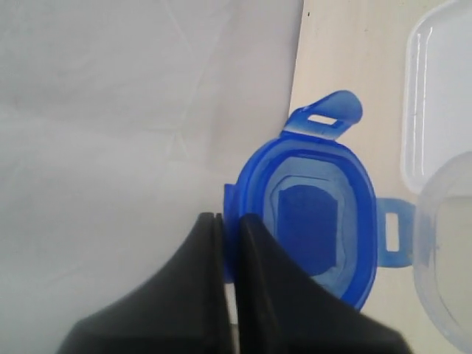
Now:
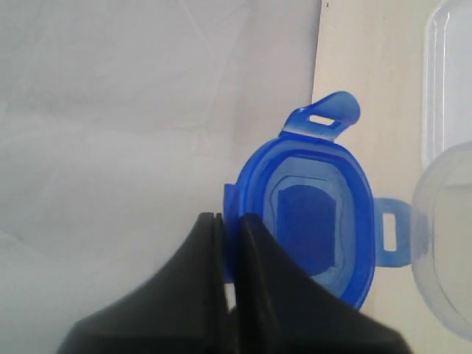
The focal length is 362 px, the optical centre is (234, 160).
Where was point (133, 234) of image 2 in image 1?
[102, 240]
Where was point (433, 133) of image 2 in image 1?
[413, 143]
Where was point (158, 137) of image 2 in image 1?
[133, 138]
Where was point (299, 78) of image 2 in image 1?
[279, 86]
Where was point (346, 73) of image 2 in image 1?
[326, 83]
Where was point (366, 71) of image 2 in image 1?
[346, 81]
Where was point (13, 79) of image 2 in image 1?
out of view
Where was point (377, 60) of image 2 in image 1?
[358, 71]
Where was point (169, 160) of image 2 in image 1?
[144, 163]
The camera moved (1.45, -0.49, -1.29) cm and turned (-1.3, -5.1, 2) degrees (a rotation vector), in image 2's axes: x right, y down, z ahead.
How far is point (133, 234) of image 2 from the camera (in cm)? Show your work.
In image 1: (102, 240)
Lens distortion: small
With the camera's turn undone = (102, 240) rotated by (1.3, 5.1, -2) degrees = (141, 233)
Shift in x = 141 - 133 = 8 px, too small to triangulate
Depth by eye ≈ 51.9 cm
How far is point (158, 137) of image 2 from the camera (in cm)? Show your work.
In image 1: (133, 138)
Lens distortion: small
With the camera's turn undone = (133, 138) rotated by (1.3, 5.1, -2) degrees = (166, 133)
Shift in x = 166 - 158 = 8 px, too small to triangulate
Depth by eye ≈ 54.5 cm
